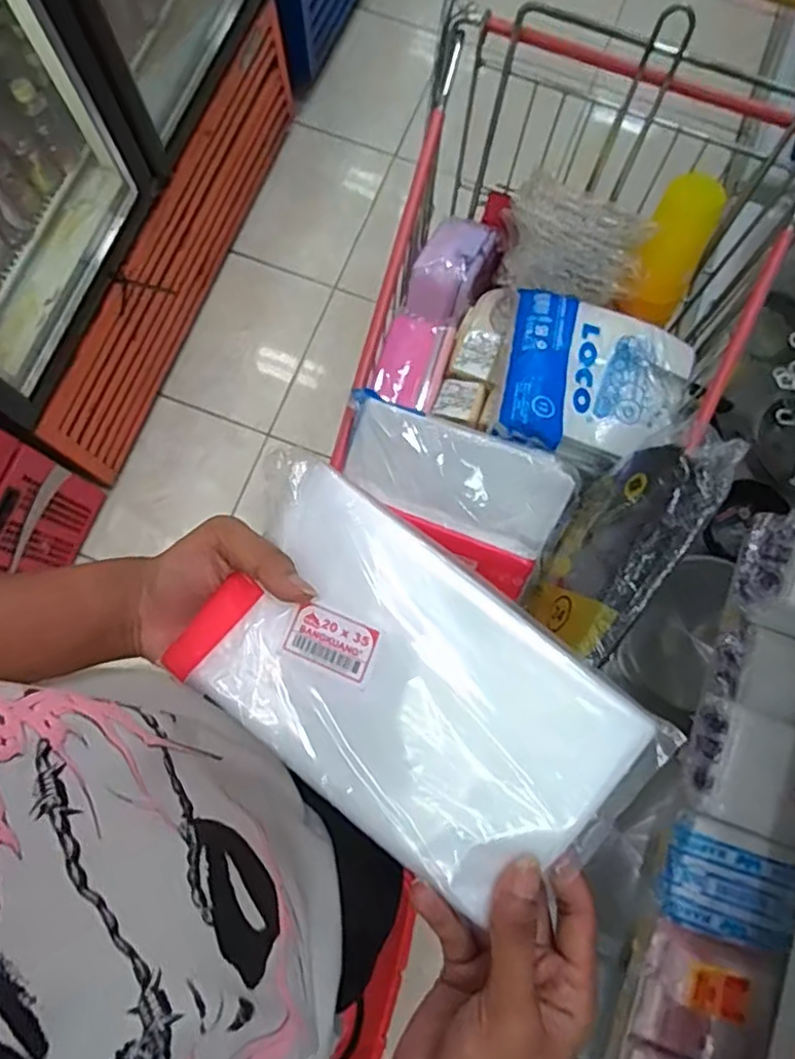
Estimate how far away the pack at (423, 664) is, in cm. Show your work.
Opposite edges: (235, 578), (597, 851)
True size ≈ 22.5 cm
Size in the image = √((597 − 235)² + (851 − 578)²) = 453 px
Focal length ≈ 650 px
Distance from the camera = focal length × true size ÷ size in the image = 650 × 22.5 ÷ 453 = 32.3 cm
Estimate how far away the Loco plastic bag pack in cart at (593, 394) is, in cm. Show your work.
Opposite edges: (506, 359), (675, 416)
True size ≈ 18.8 cm
Size in the image = √((675 − 506)² + (416 − 359)²) = 178 px
Distance from the camera = focal length × true size ÷ size in the image = 650 × 18.8 ÷ 178 = 68.7 cm
